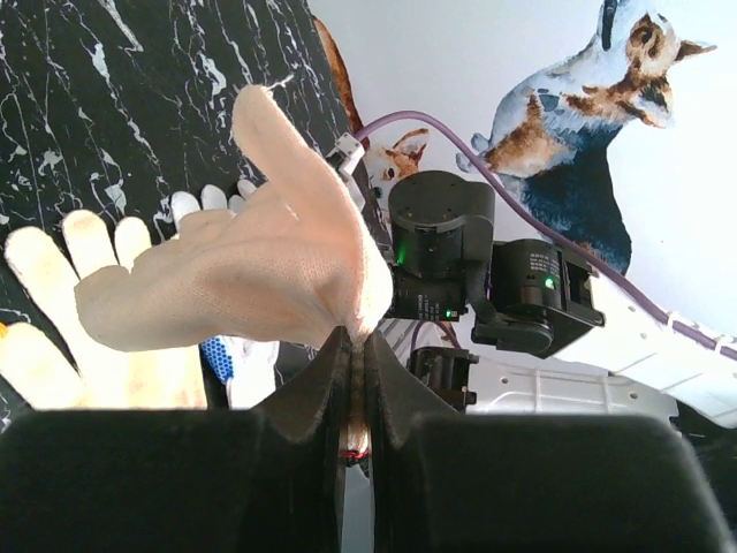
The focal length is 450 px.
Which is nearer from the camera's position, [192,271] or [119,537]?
[119,537]

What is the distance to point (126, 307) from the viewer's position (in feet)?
0.575

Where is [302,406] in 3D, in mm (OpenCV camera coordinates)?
(-10, 23, 82)

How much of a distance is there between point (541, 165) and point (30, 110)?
607 mm

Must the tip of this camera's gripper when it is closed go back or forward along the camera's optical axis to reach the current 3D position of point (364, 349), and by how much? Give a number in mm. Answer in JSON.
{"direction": "back", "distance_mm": 20}

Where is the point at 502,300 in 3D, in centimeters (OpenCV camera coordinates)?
(10.3, 1.4, 32.5)

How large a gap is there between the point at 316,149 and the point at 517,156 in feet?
0.990

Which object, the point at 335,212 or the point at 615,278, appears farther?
the point at 615,278

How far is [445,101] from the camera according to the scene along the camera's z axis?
687 mm

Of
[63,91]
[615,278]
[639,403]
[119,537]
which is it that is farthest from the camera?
[639,403]

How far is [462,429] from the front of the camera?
33mm

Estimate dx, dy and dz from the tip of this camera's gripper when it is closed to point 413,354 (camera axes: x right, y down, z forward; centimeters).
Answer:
(6.1, 6.3, 35.2)

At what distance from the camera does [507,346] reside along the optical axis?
33.0cm

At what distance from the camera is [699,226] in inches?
23.61

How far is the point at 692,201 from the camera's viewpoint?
0.593 m

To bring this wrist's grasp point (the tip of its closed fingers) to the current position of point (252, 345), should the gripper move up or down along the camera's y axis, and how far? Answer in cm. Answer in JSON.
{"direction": "down", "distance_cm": 4.2}

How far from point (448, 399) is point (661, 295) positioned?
41.3cm

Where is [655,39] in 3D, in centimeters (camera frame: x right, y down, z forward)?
(36.7, -29.9, 55.3)

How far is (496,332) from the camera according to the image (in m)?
0.322

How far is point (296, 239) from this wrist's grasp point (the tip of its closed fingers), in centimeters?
4.0

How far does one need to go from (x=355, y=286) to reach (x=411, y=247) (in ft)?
0.541

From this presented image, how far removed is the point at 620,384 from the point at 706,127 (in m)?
0.369

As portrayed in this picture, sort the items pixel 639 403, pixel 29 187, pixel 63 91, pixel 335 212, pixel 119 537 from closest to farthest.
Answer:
pixel 119 537, pixel 335 212, pixel 29 187, pixel 63 91, pixel 639 403

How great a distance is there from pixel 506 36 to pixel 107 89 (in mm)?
519

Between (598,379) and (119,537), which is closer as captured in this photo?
(119,537)

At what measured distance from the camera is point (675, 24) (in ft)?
1.772

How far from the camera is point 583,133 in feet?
2.033
